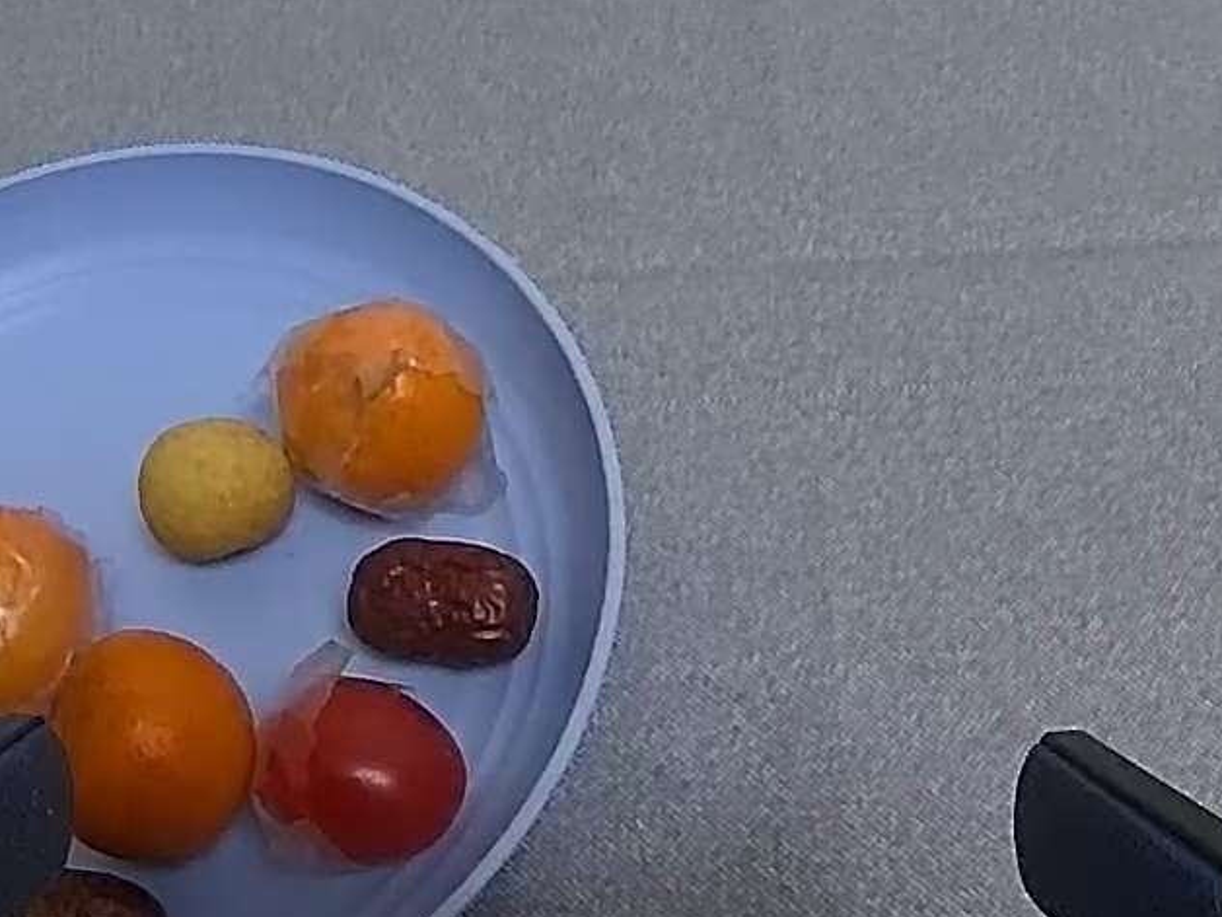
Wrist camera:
Question: Suppose the picture is rotated 270 degrees counterclockwise. Is the small round yellow fruit seen at [218, 489] then in the bottom or top half?
Answer: top

Question: If the robot turns its camera a little to the left, does the small round yellow fruit seen at [218, 489] move toward the middle of the view?
Answer: yes

Question: Which direction, left or right, would you tug the mandarin seen at [380, 384] to get it nearer the middle of the image?
Answer: right

Question: If you stood beside the camera facing the same way as the lens, which side is the mandarin seen at [380, 384] on, right or left?
Answer: left

